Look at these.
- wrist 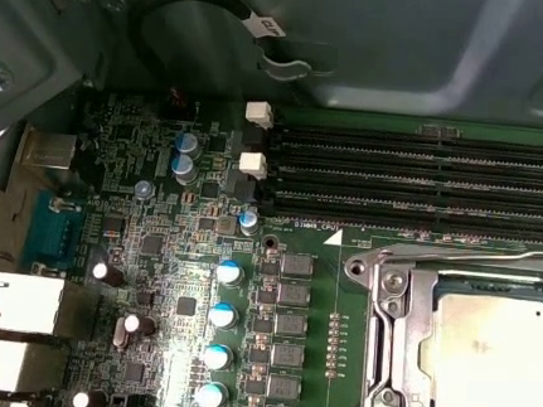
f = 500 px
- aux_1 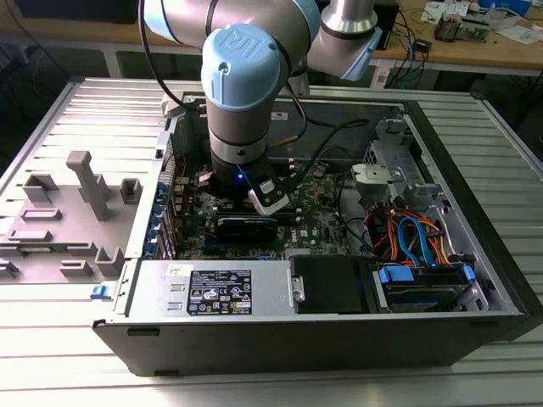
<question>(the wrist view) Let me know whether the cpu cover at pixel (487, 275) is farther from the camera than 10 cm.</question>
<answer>Yes</answer>
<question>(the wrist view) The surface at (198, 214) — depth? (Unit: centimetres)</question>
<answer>18.8 cm</answer>
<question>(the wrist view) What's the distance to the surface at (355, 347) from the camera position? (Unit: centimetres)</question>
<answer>16.8 cm</answer>
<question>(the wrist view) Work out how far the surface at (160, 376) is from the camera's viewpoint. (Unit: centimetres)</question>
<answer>17.0 cm</answer>
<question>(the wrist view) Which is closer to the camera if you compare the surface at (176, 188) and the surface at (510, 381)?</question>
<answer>The surface at (510, 381)</answer>
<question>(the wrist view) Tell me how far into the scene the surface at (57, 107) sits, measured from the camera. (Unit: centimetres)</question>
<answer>18.9 cm</answer>
